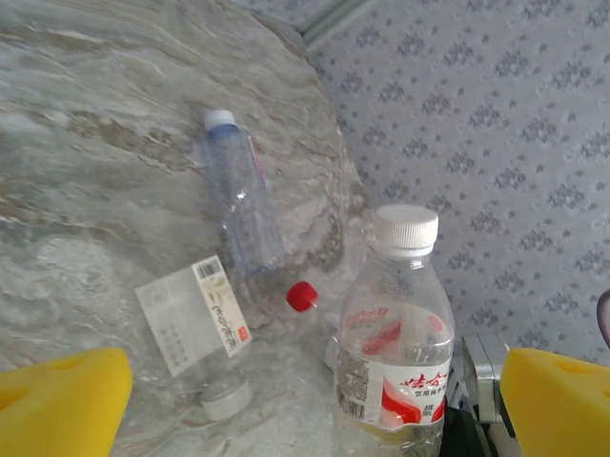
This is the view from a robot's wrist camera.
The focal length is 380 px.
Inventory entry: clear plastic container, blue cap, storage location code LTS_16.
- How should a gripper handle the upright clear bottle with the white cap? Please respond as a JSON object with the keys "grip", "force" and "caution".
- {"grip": "around the sides of the body", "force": "gentle", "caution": "avoid crushing the thin walls or tipping it over"}
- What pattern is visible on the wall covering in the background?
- Small floral clusters
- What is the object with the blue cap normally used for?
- Holding drinks
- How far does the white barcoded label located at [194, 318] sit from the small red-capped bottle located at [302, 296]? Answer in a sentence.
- A string stretched from the small red-capped bottle located at [302, 296] to the white barcoded label located at [194, 318] would measure 12.0 centimetres.
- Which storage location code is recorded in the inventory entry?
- LTS_16
